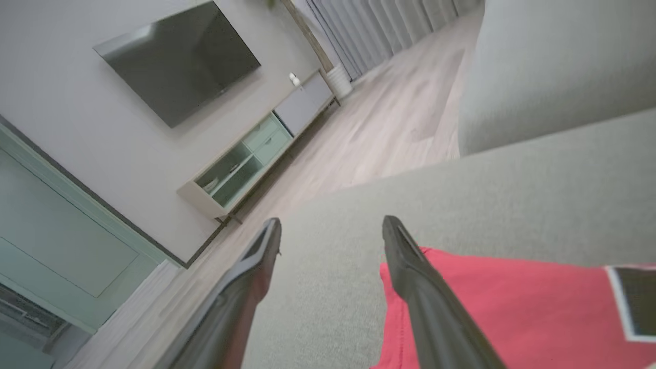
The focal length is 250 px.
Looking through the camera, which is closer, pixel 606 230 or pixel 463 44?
pixel 606 230

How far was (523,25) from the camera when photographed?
572 millimetres

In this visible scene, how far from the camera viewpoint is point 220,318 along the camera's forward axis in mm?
63

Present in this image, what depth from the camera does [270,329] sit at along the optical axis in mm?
331

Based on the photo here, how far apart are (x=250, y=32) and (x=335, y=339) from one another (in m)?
3.295

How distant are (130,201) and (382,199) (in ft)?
6.903

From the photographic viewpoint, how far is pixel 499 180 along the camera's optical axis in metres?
0.276

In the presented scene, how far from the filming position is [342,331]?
256 mm

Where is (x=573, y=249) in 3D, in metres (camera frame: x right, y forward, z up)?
(0.178, 0.176, -0.033)

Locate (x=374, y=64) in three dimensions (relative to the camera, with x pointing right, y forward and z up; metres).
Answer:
(0.672, 3.645, 2.038)

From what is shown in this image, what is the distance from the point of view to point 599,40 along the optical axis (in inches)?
14.76

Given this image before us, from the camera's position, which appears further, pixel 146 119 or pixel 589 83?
pixel 146 119

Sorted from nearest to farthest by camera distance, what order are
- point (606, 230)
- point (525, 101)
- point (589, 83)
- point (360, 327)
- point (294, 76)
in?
1. point (606, 230)
2. point (360, 327)
3. point (589, 83)
4. point (525, 101)
5. point (294, 76)

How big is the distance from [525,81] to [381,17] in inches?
139.31

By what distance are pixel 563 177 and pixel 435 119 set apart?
1.226 metres

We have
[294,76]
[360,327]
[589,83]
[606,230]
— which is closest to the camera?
[606,230]

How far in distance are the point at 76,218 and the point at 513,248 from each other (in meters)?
2.828

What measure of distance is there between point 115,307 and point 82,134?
1.471 metres

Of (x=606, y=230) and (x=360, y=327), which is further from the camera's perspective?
(x=360, y=327)

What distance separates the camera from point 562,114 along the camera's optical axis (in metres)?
0.394

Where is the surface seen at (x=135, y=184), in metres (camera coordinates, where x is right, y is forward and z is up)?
(-1.443, 1.855, 0.150)

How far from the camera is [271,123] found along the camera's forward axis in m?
2.329

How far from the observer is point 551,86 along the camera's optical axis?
39.9cm
